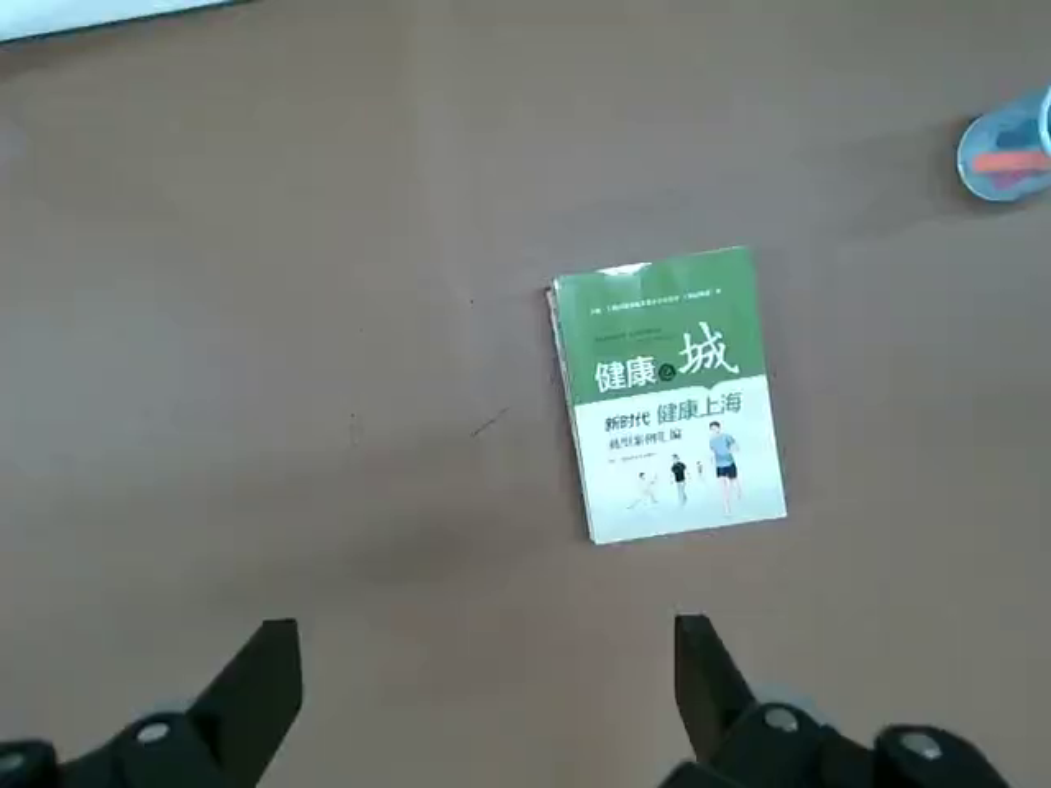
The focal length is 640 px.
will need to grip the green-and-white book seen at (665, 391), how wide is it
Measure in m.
Around 0.178 meters, I'd say.
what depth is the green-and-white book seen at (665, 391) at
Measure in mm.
Somewhere near 558 millimeters.
